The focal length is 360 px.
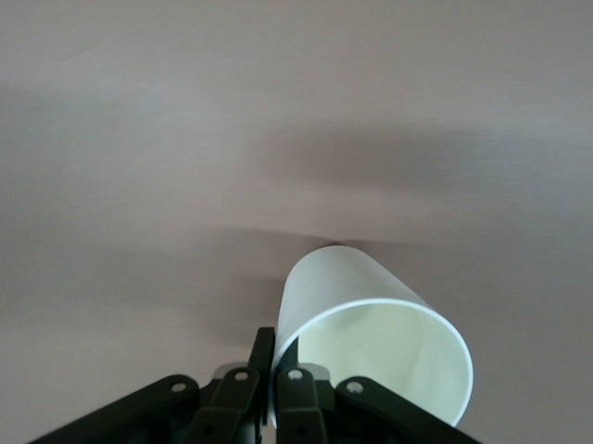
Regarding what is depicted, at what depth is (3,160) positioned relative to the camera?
206mm

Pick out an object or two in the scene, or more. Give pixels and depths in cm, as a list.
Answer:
- cup (371,343): 18.6 cm

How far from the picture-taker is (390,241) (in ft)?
0.707

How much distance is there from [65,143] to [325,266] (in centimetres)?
16.4

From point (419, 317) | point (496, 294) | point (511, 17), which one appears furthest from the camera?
point (496, 294)

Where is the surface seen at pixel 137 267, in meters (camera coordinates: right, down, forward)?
(-0.100, 0.026, 0.221)

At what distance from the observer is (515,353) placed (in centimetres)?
23.2

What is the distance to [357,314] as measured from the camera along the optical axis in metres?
0.207

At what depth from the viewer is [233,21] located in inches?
7.40

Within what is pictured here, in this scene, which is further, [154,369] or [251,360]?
[154,369]

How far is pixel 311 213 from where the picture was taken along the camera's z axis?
0.212 metres

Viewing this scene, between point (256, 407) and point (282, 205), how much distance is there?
122 mm

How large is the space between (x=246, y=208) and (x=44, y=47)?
0.138 m

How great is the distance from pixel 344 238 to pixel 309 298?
8.5 centimetres

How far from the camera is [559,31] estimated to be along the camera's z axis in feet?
0.616

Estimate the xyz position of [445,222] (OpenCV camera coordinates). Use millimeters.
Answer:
(86, -2, 212)

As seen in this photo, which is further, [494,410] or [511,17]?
[494,410]

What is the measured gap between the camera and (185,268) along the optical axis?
0.724ft
